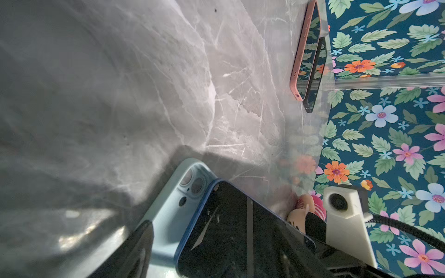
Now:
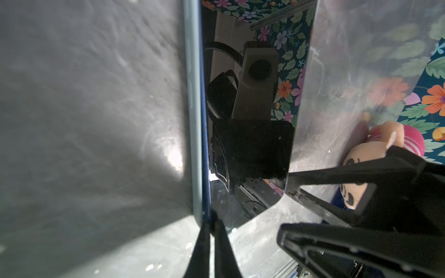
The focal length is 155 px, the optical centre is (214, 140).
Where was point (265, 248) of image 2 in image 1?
out of view
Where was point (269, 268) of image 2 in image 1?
out of view
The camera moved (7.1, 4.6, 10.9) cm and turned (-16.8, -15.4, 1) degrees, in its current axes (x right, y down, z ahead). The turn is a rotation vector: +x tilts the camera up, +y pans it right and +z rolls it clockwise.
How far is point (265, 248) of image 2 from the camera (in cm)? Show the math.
In image 1: out of view, so can't triangulate
Depth: about 20.8 cm
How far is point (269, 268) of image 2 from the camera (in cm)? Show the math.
In image 1: out of view, so can't triangulate
Depth: about 24.9 cm
